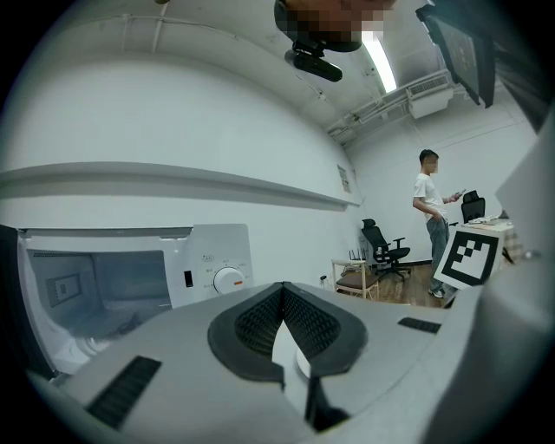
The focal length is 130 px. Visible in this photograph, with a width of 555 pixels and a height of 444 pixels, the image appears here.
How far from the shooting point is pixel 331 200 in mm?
1868

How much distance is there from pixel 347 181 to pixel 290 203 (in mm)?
1572

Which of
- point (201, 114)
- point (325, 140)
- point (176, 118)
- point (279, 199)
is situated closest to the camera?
point (176, 118)

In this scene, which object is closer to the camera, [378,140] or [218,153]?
[218,153]

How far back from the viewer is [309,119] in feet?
6.106

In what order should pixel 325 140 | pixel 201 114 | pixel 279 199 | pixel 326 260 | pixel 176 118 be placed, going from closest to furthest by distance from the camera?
pixel 176 118 < pixel 201 114 < pixel 279 199 < pixel 326 260 < pixel 325 140

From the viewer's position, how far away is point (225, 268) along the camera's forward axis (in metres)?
0.150

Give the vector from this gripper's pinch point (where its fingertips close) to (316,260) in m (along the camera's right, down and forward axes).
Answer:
(0.428, 0.424, 1.329)

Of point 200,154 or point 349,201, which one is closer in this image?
point 200,154

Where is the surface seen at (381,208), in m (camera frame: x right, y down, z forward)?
(2.078, -0.217, 2.244)

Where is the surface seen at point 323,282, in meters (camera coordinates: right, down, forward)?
(0.528, 0.760, 1.443)

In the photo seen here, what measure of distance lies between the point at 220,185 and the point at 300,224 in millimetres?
864

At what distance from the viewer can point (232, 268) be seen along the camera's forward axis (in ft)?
0.506

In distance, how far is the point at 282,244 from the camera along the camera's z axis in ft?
3.820

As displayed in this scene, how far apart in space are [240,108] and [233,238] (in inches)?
53.86

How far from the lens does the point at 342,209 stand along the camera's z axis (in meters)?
2.141

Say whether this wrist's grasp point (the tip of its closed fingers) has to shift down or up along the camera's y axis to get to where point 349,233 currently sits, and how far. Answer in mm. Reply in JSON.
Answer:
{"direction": "down", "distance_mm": 199}

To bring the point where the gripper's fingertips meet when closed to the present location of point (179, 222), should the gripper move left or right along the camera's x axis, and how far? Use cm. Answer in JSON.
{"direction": "left", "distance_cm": 61.5}

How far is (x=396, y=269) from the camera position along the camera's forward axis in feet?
5.354

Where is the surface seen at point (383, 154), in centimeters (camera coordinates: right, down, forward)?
(213.6, -132.1, 209.2)

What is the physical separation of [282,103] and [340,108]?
1231mm

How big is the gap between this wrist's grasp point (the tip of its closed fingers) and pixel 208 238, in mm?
107

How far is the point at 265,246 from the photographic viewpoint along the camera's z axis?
1.051m

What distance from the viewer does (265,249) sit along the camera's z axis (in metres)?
1.046

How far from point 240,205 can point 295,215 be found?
0.596 meters

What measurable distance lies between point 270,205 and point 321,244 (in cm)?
82.6

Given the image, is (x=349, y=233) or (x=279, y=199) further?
(x=349, y=233)
